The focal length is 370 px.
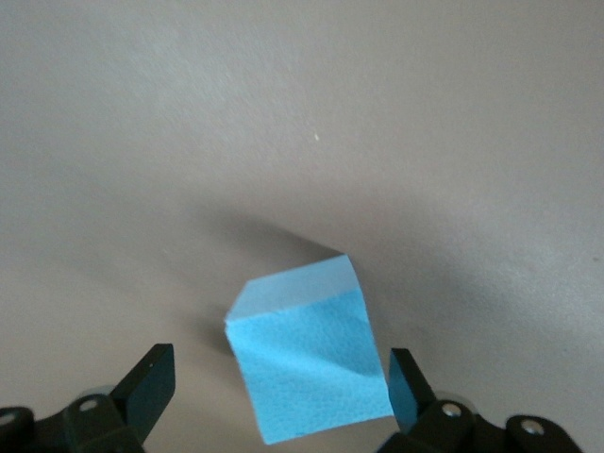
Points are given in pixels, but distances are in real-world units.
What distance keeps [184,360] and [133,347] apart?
32 mm

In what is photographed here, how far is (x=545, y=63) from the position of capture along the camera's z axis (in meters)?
0.194

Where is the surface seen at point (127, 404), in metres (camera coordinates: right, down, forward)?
(-0.056, 0.055, 0.114)

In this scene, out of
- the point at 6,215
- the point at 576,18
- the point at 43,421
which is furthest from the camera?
the point at 6,215

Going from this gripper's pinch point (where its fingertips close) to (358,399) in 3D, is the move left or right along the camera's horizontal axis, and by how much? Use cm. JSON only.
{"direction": "right", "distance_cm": 3.2}

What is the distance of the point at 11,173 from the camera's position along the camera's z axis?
0.681 feet

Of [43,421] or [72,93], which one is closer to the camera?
[43,421]

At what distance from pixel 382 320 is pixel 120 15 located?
0.223 m

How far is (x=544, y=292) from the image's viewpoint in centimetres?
21.1

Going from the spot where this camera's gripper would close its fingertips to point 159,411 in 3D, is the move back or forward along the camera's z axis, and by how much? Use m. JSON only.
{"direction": "back", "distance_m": 0.029}

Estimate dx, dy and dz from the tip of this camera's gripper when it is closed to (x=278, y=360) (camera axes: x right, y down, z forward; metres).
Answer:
(0.000, -0.011, -0.019)

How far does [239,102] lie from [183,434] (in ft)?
0.670

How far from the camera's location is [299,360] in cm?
14.5

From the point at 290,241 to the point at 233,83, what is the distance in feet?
0.302

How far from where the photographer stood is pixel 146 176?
0.677 ft

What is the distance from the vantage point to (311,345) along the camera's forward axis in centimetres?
14.4

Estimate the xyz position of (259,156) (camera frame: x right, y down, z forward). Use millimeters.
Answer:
(-26, -41, 204)

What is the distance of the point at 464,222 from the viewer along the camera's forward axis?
206 mm

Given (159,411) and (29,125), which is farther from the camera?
(29,125)

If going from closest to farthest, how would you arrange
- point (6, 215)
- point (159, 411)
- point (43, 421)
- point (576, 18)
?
point (43, 421)
point (159, 411)
point (576, 18)
point (6, 215)

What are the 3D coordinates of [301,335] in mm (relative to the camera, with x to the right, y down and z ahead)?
(-1, 41, 144)

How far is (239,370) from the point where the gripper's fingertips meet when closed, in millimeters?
68

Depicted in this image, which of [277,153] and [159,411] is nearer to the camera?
[159,411]

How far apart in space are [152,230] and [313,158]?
10.2 cm

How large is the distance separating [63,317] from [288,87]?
19.0 centimetres

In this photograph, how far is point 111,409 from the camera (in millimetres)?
103

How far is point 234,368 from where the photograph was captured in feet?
0.726
